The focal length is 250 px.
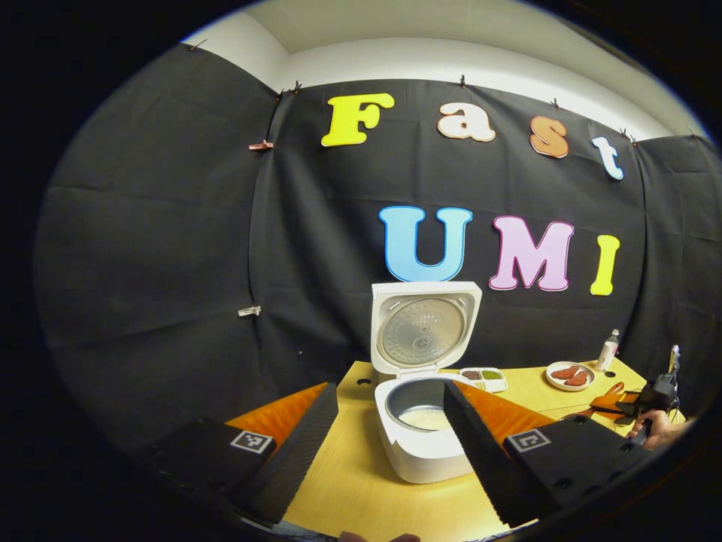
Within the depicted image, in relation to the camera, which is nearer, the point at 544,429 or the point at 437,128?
the point at 544,429

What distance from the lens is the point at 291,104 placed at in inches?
32.39

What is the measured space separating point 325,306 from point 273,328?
9.68 inches

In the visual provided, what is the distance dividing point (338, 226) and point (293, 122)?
23.42 inches

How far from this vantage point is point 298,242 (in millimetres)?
890

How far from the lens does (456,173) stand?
750 mm

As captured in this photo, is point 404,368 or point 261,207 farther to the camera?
point 261,207

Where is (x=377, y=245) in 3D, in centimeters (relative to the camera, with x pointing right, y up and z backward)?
(5.6, 10.5, -84.5)

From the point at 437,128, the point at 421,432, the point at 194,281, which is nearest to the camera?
the point at 421,432

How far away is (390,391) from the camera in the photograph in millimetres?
453

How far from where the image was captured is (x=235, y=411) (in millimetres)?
674

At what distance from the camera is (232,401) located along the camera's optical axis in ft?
2.221

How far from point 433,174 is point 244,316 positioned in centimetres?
90.9

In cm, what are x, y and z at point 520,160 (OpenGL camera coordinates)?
(59.6, 49.0, -67.8)

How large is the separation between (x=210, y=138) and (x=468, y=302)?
0.965 m

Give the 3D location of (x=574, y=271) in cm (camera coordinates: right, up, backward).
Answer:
(83.6, 0.4, -66.7)

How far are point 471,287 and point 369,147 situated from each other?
2.263 ft

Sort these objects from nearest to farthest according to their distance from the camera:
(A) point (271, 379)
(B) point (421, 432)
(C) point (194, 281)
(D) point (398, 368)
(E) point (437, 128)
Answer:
(B) point (421, 432), (D) point (398, 368), (C) point (194, 281), (E) point (437, 128), (A) point (271, 379)

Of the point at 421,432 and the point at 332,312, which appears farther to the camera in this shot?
the point at 332,312

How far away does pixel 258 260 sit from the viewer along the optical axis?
0.867m

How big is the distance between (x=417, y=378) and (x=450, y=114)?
1041 millimetres

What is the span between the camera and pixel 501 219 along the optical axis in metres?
0.727

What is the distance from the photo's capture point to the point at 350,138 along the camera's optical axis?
806 millimetres
